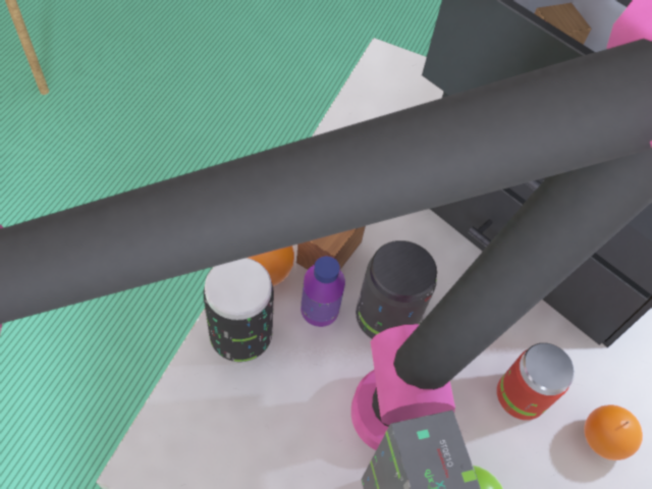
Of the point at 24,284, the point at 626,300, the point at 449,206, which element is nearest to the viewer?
the point at 24,284

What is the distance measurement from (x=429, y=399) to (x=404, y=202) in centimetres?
33.6

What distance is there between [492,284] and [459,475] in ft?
0.582

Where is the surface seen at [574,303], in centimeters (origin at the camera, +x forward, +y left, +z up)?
(85.2, -32.0, -7.5)

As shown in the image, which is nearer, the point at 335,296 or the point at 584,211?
the point at 584,211

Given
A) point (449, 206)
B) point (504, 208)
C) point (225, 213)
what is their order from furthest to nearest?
point (449, 206) > point (504, 208) > point (225, 213)

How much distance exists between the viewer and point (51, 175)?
1.928 m

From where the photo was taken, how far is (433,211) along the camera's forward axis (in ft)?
3.143

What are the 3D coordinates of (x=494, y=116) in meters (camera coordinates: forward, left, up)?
(0.345, -0.088, 0.067)

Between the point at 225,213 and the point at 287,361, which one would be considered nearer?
the point at 225,213

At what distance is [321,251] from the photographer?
0.841m

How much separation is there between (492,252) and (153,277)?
0.251 meters

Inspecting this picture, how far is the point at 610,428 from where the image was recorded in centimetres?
75.6

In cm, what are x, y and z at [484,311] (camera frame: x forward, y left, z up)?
(52.5, -12.6, -5.3)

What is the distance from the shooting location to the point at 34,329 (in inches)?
65.67

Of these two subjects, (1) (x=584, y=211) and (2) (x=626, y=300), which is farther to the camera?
(2) (x=626, y=300)

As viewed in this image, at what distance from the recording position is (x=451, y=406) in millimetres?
663

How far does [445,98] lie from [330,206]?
87mm

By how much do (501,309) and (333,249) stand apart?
35.0cm

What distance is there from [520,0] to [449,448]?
1.636ft

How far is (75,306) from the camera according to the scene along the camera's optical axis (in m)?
1.712

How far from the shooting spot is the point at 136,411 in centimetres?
157.9

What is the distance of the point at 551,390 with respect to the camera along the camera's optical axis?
72.9cm
